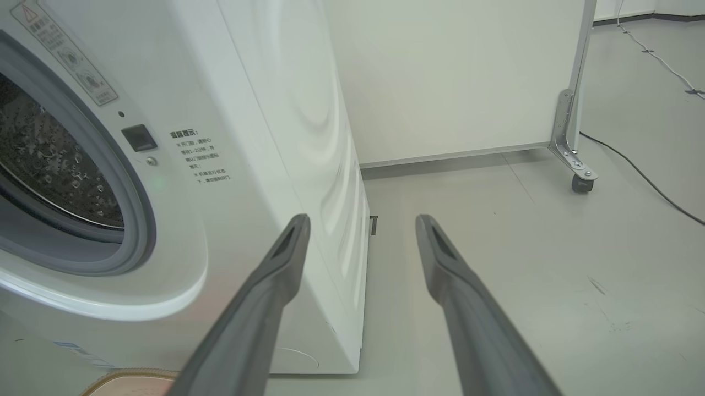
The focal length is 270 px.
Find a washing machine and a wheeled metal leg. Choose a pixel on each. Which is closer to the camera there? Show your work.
Washing machine: pixel (177, 138), depth ≈ 20.4 cm
Wheeled metal leg: pixel (584, 179), depth ≈ 70.8 cm
Comparison: 20.4 < 70.8
Closer: washing machine
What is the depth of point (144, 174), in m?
0.25
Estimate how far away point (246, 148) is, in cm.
21.4
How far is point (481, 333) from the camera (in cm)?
6.3
